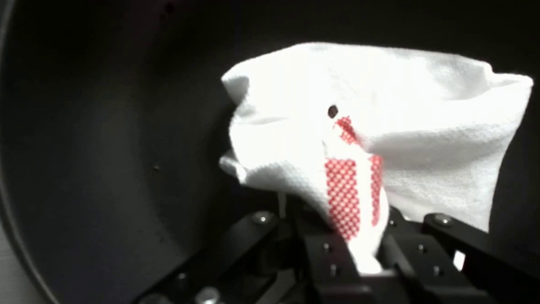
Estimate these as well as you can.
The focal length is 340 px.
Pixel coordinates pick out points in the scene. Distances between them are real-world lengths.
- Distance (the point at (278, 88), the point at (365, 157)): 4.5 cm.
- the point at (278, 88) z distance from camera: 13.8 cm.
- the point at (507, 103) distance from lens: 12.9 cm.
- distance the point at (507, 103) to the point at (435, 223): 5.4 cm.
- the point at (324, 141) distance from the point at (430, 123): 4.1 cm.
